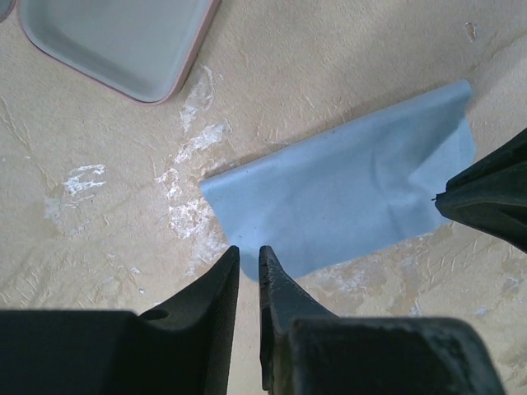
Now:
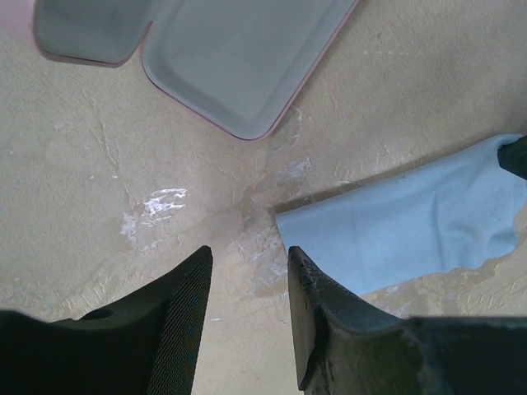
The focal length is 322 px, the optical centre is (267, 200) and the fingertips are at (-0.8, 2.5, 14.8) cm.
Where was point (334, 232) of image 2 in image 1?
[266, 197]
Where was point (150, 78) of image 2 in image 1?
[36, 45]
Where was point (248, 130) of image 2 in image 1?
[151, 92]
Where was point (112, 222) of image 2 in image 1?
[33, 207]
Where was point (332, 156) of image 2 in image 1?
[251, 116]
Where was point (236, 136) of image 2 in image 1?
[139, 99]
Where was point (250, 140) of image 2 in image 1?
[154, 102]
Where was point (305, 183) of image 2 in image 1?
[227, 147]
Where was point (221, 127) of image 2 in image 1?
[123, 91]
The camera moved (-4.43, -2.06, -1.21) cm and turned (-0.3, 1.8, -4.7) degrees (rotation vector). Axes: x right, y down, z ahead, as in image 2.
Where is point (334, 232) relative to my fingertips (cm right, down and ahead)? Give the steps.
Match in image 1: (266, 197)
Lens distortion: small
Without the rotation = (266, 197) rotated by (0.3, -1.8, 4.7) degrees = (256, 195)
Shift in x = 256 − 334 = -78 px
Pixels from centre = 256 − 267 = -11 px
Depth = (focal length × move right − pixels from centre × move ahead) ÷ shift = (322 × (-4.43) − (-11) × (-1.21)) ÷ (-78) = (-1426.46 − 13.31) ÷ (-78) = -1439.77 ÷ (-78) = 18.5 cm
Right of the camera = (x − centre x) × depth ÷ focal length = (334 − 267) × 18.5 ÷ 322 = 3.8 cm
Down from the camera = (y − centre y) × depth ÷ focal length = (232 − 200) × 18.5 ÷ 322 = 1.8 cm
From the fingertips = (right, down, depth) − fingertips = (3.8, 1.8, 18.5) − (-0.8, 2.5, 14.8) = (4.6, -0.7, 3.7) cm
Between the fingers? no
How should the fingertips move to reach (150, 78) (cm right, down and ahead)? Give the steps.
Match in image 1: (36, 45)
Lens distortion: small
Without the rotation = (36, 45) rotated by (0.3, -1.8, 4.7) degrees = (34, 20)
Shift in x = 34 − 150 = -116 px
Pixels from centre = 34 − 267 = -233 px
Depth = (focal length × move right − pixels from centre × move ahead) ÷ shift = (322 × (-4.43) − (-233) × (-1.21)) ÷ (-116) = (-1426.46 − 281.93) ÷ (-116) = -1708.39 ÷ (-116) = 14.7 cm
Right of the camera = (x − centre x) × depth ÷ focal length = (150 − 267) × 14.7 ÷ 322 = -5.3 cm
Down from the camera = (y − centre y) × depth ÷ focal length = (78 − 200) × 14.7 ÷ 322 = -5.6 cm
From the fingertips = (right, down, depth) − fingertips = (-5.3, -5.6, 14.7) − (-0.8, 2.5, 14.8) = (-4.5, -8.1, -0.1) cm
Between the fingers? no
